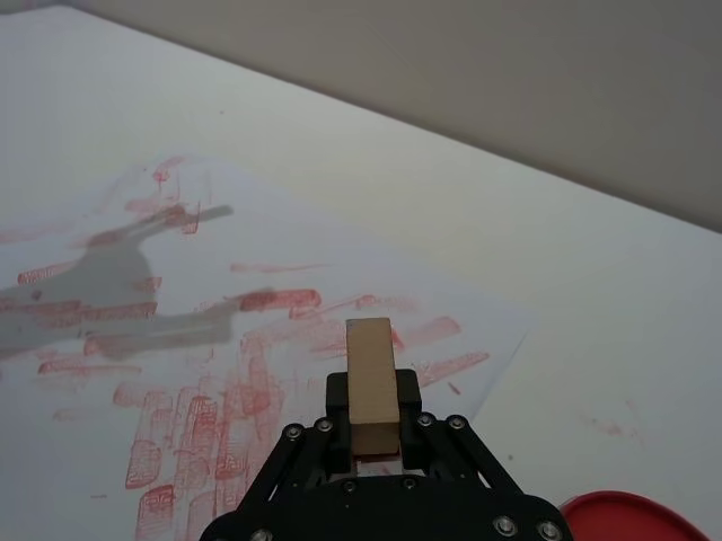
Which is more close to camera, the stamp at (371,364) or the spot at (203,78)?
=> The stamp at (371,364).
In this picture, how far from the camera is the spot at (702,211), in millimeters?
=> 291 mm.
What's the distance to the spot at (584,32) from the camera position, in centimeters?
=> 27.3 cm.
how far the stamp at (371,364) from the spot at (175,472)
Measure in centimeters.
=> 8.9 cm.
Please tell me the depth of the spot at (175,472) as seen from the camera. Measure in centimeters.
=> 17.1 cm.
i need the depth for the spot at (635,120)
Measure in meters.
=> 0.284 m.
